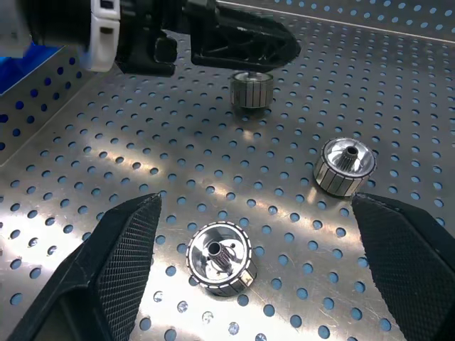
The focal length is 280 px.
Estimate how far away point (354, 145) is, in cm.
20.0
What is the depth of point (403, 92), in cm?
27.1
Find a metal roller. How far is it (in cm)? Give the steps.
Position in the image: (346, 163)
Edges: (326, 191), (359, 142)
Size in the image = √((359 − 326)² + (191 − 142)²) = 59 px
True size ≈ 4.2 cm
Distance from the camera = focal length × true size ÷ size in the image = 280 × 4.2 ÷ 59 = 19.9 cm
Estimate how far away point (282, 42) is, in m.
0.166
